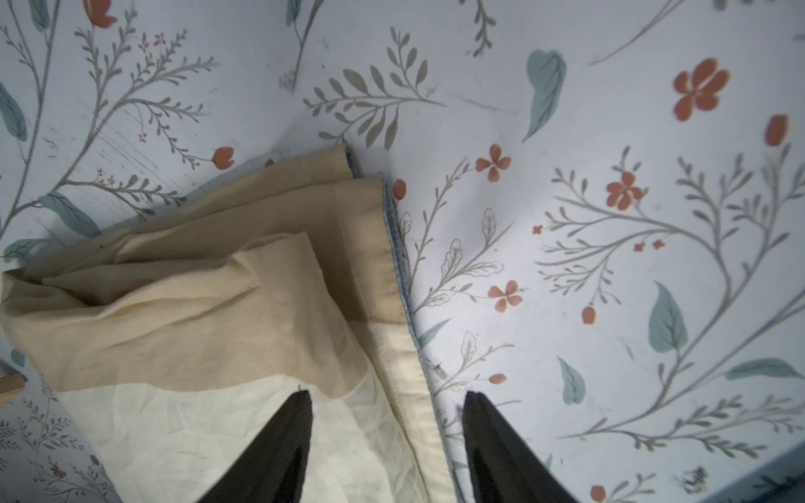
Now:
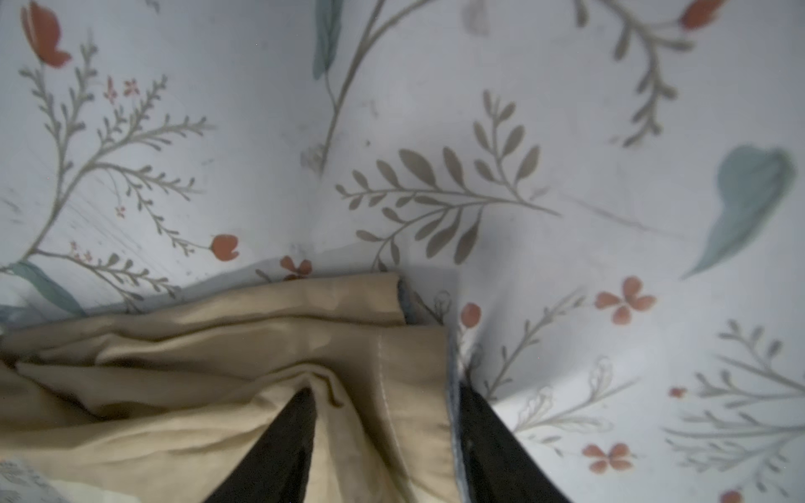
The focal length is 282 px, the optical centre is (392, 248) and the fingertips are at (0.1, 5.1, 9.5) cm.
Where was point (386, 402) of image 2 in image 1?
[345, 241]
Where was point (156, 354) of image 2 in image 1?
[166, 239]
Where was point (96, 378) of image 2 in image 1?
[115, 267]
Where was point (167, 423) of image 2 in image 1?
[167, 283]
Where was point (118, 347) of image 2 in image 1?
[135, 239]
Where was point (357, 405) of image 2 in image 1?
[319, 257]
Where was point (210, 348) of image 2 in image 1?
[207, 235]
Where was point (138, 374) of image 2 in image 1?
[148, 264]
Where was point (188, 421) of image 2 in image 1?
[184, 280]
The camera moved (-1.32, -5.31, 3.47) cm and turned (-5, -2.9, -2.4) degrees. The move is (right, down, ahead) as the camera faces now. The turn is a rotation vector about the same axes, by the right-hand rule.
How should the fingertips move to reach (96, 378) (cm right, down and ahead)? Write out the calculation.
Same point in image 1: (115, 267)
Lens distortion: small
Corrected for the turn = (115, 267) rotated by (5, 2.9, 2.4) degrees = (142, 231)
Parallax in y = 231 - 378 = -147 px
Pixels from centre = 231 - 248 = -17 px
Depth = (focal length * move down - pixels from centre * move ahead) / parallax = (282 * (-5.31) - (-17) * 3.47) / (-147) = (-1497.42 - (-58.99)) / (-147) = -1438.43 / (-147) = 9.8 cm
Right of the camera ≈ -10.3 cm
Down from the camera ≈ 4.2 cm
From the fingertips = (right, down, depth) - fingertips = (-10.3, 4.2, 9.8) - (0.1, 5.1, 9.5) = (-10.4, -0.9, 0.3) cm
If I closed now, would that point be between the fingertips? no
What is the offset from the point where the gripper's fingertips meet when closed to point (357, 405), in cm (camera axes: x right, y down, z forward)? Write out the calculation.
Same point in image 1: (319, 257)
Lens distortion: small
Corrected for the turn = (319, 257) rotated by (5, 2.9, 2.4) degrees = (334, 230)
Parallax in y = 230 - 405 = -175 px
Pixels from centre = 230 - 248 = -18 px
Depth = (focal length * move down - pixels from centre * move ahead) / parallax = (282 * (-5.31) - (-18) * 3.47) / (-175) = (-1497.42 - (-62.46)) / (-175) = -1434.96 / (-175) = 8.2 cm
Right of the camera ≈ -1.0 cm
Down from the camera ≈ 4.3 cm
From the fingertips = (right, down, depth) - fingertips = (-1.0, 4.3, 8.2) - (0.1, 5.1, 9.5) = (-1.1, -0.8, -1.3) cm
If I closed now, would that point be between the fingertips? maybe
